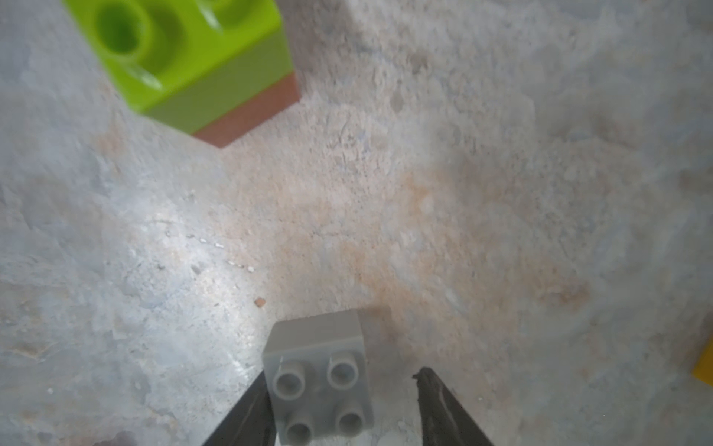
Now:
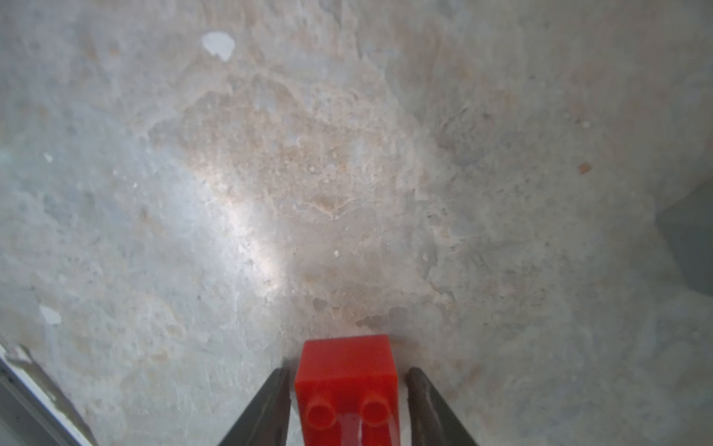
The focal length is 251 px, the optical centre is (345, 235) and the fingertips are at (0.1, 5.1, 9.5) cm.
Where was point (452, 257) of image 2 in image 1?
[163, 383]
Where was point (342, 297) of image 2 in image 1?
[66, 428]
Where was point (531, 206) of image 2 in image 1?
[222, 336]
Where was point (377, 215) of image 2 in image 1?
[82, 355]
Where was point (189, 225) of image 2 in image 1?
out of view
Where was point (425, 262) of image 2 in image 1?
[138, 390]
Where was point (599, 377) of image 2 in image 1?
out of view
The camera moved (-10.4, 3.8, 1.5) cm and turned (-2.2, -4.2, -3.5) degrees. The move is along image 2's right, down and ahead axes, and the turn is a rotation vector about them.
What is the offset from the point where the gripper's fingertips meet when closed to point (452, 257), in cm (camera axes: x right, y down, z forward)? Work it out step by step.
Same point in image 1: (163, 383)
Lens distortion: small
Corrected for the turn = (163, 383) rotated by (2.2, 4.2, 3.5) degrees = (185, 354)
Parallax in x = 185 - 452 = -267 px
Pixels from centre = 185 - 345 = -160 px
Depth = (focal length * move right - pixels from centre * move ahead) / parallax = (251 * (-10.4) - (-160) * 1.5) / (-267) = (-2610.4 - (-240)) / (-267) = -2370.4 / (-267) = 8.9 cm
Right of the camera = (x - centre x) * depth / focal length = (452 - 345) * 8.9 / 251 = 3.8 cm
Down from the camera = (y - centre y) * depth / focal length = (257 - 235) * 8.9 / 251 = 0.8 cm
Offset = (right, down, depth) - fingertips = (3.8, 0.8, 8.9) - (0.1, 5.1, 9.5) = (3.7, -4.3, -0.6) cm
Between the fingers? no
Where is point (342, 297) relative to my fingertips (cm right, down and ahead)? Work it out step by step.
Same point in image 1: (66, 428)
Lens distortion: small
Corrected for the turn = (66, 428) rotated by (2.2, 4.2, 3.5) degrees = (101, 385)
Parallax in x = 101 - 342 = -241 px
Pixels from centre = 101 - 345 = -244 px
Depth = (focal length * move right - pixels from centre * move ahead) / parallax = (251 * (-10.4) - (-244) * 1.5) / (-241) = (-2610.4 - (-366)) / (-241) = -2244.4 / (-241) = 9.3 cm
Right of the camera ~ -0.1 cm
Down from the camera ~ 2.1 cm
Offset = (right, down, depth) - fingertips = (-0.1, 2.1, 9.3) - (0.1, 5.1, 9.5) = (-0.2, -3.0, -0.2) cm
Between the fingers? no
